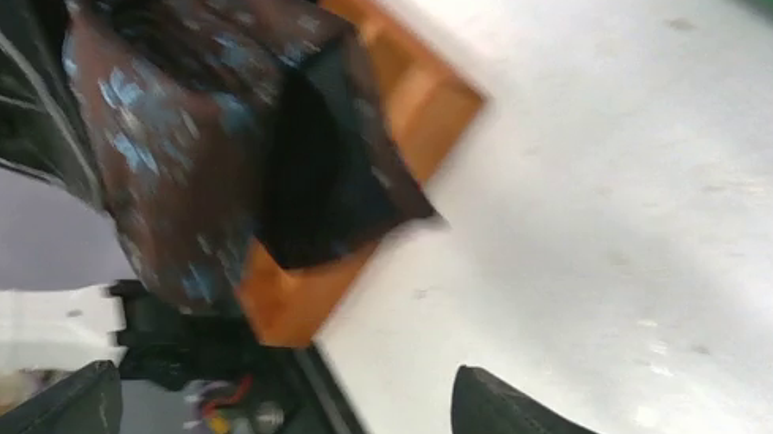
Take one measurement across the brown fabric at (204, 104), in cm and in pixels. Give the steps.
Actual size ≈ 7.2 cm
Edges: (95, 151), (356, 40)
Size in pixels = √((356 - 95)² + (151 - 40)²) = 284 px
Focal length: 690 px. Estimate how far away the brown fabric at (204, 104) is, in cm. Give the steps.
Distance from the camera = focal length × actual size / size in pixels = 690 × 7.2 / 284 = 17.5 cm
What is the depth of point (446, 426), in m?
0.484
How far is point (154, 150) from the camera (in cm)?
16.4
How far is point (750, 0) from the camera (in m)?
0.362
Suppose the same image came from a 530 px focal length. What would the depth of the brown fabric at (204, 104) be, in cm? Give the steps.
Distance from the camera = focal length × actual size / size in pixels = 530 × 7.2 / 284 = 13.4 cm
